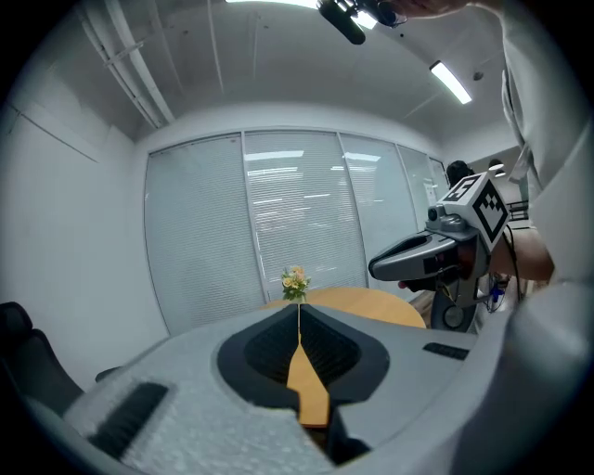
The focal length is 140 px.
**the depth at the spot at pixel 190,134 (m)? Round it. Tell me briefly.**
Roughly 1.1m from the viewpoint.

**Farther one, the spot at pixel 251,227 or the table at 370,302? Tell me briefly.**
Probably the spot at pixel 251,227.

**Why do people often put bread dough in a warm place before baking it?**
Warmth helps the yeast work so the dough rises.

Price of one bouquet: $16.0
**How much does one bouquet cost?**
$16.0

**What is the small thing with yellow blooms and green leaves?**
A bunch of flowers

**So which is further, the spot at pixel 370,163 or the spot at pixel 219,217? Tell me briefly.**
The spot at pixel 370,163, by depth.

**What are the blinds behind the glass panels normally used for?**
They are used to block light and give privacy.

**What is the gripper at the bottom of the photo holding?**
It doesn't appear to be holding anything.

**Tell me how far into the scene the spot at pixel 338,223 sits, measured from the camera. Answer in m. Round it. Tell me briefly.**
It's 1.4m away.

